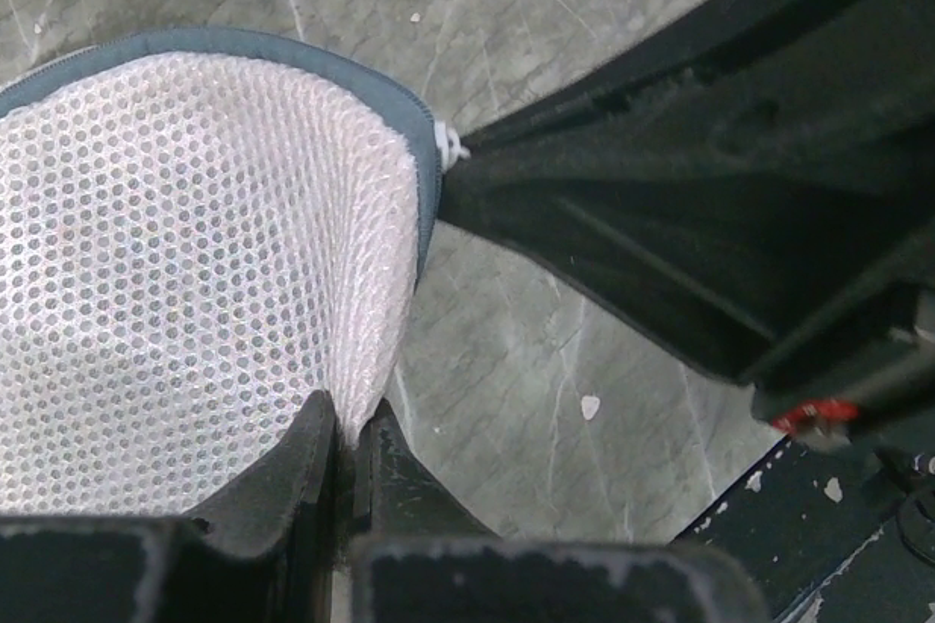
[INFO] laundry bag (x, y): (138, 269)
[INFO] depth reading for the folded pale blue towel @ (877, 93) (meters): not in this picture
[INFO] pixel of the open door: not in this picture
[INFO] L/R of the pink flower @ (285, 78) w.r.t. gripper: not found
